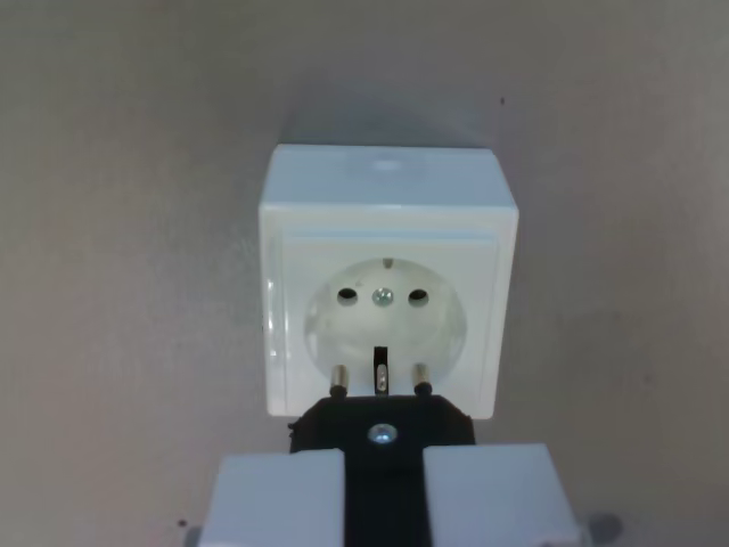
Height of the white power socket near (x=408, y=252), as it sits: 5.3 cm
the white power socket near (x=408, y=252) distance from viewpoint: 15.6 cm
